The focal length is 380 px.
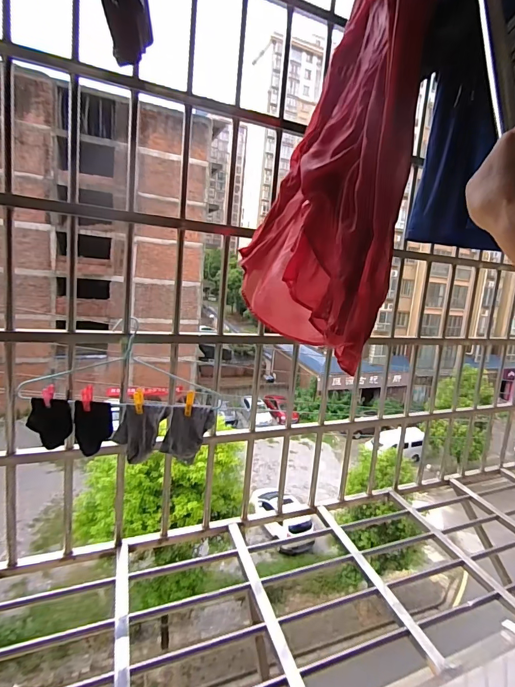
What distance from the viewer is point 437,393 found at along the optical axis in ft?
4.121

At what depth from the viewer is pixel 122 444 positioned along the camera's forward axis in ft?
2.928

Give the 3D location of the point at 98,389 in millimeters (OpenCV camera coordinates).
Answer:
(-423, 119, 1111)

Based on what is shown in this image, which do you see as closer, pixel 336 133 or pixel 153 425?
pixel 336 133

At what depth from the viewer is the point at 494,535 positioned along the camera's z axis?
3.938ft

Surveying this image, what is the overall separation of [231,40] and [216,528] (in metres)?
1.193

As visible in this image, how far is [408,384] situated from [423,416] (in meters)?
0.135

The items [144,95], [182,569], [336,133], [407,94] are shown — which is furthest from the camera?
[182,569]

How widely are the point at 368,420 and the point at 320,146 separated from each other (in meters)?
0.828

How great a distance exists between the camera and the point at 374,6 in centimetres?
64.2

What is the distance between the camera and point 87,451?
882 millimetres

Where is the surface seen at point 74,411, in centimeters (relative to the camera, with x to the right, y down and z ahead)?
(-38.4, 14.2, 88.6)

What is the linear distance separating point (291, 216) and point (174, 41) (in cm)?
47.4

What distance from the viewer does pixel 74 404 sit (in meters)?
0.887

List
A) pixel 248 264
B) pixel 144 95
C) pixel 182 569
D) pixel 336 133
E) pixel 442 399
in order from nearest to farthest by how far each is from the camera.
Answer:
pixel 336 133
pixel 248 264
pixel 144 95
pixel 182 569
pixel 442 399

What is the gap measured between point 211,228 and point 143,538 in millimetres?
788

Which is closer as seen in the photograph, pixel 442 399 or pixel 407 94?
pixel 407 94

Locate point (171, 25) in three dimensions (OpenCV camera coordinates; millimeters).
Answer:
(-175, -670, 800)

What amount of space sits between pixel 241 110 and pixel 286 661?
1.157m

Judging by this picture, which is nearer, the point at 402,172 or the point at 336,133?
the point at 402,172

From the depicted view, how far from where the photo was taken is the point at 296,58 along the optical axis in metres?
0.895

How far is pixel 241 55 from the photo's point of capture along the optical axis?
84.8 cm

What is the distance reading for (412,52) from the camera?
482mm
